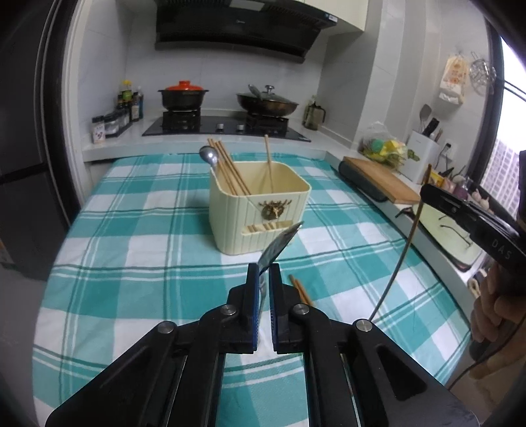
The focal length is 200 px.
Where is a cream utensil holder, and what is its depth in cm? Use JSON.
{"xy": [232, 214], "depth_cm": 29.9}
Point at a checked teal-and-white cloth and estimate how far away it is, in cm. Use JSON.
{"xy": [139, 260], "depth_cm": 30.0}
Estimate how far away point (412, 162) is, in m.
0.769
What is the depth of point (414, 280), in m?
0.352
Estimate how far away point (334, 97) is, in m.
1.008
